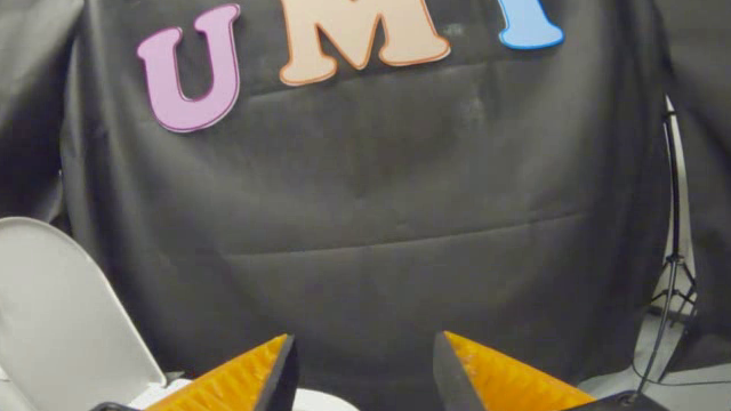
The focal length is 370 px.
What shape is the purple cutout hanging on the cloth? It is shaped like the letter U.
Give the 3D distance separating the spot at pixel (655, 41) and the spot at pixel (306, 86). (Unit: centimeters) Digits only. 91.9
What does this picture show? It shows my orange-and-black gripper fingers in front of a dark cloth backdrop decorated with colourful letters.
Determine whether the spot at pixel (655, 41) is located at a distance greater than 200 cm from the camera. Nope.
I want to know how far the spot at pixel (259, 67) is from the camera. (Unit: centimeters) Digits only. 70.1
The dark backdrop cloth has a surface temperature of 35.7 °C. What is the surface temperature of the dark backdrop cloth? The dark backdrop cloth has a surface temperature of 35.7 °C.
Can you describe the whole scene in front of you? A large dark cloth hangs as a backdrop, with colourful letter cutouts in purple, orange and blue along the top. A pale, rounded panel that looks like a chair back is on the left, and a thin black stand is on the right. My two gripper fingers, with orange-yellow surfaces, reach in from the bottom.
